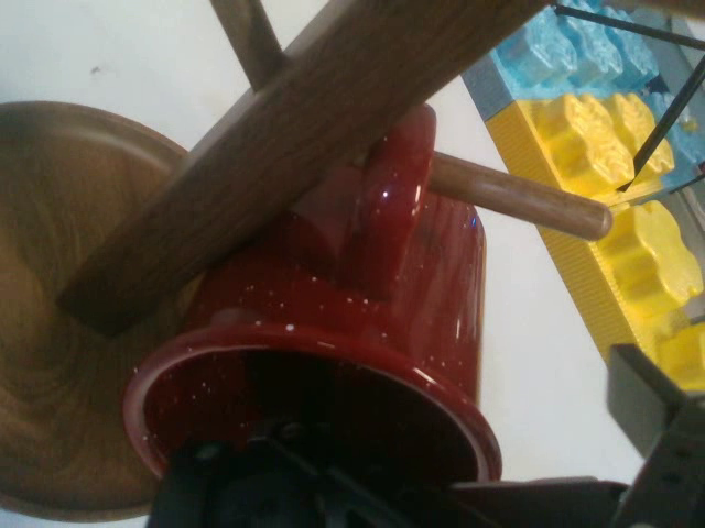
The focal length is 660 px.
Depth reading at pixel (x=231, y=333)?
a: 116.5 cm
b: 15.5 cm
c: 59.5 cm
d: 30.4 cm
b
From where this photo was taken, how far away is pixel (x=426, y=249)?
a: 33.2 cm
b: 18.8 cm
b
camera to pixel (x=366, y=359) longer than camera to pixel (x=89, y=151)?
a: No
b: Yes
a
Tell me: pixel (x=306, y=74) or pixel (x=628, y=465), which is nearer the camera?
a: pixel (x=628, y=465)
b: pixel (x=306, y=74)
b
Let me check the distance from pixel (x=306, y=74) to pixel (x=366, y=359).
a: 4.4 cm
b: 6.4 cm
b
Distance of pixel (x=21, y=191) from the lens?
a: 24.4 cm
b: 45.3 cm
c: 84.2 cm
a
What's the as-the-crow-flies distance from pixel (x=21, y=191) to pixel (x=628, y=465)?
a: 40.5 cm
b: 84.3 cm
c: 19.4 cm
a
